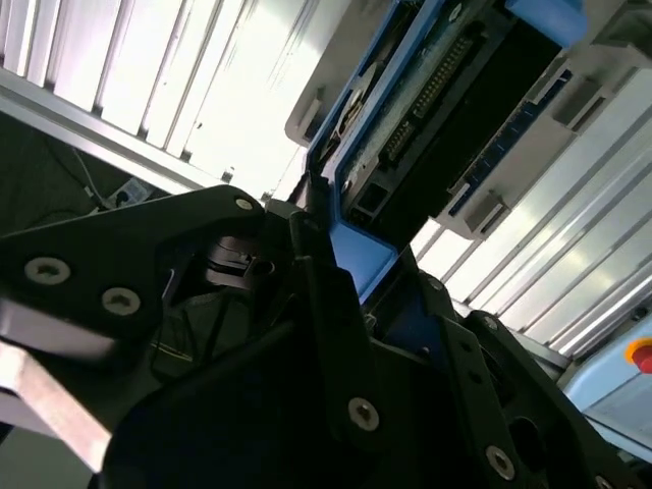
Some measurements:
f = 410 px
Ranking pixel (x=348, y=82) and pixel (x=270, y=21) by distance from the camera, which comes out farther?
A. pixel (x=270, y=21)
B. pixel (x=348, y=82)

A

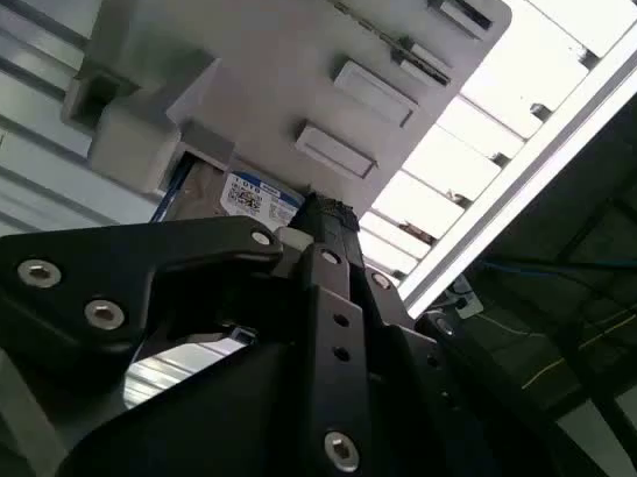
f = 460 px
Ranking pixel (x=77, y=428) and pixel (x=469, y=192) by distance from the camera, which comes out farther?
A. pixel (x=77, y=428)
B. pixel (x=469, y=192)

B

